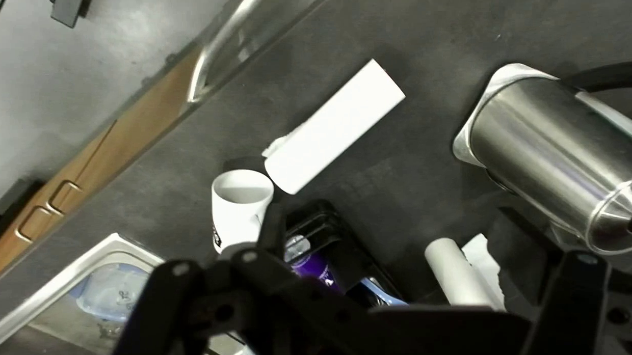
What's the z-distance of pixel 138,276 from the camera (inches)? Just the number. 33.0
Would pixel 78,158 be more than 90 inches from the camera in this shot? nope
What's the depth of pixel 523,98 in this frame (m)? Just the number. 0.518
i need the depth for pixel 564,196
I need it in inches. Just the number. 16.8
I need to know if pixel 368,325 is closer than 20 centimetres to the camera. yep
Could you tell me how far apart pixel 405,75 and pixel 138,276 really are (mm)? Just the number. 708
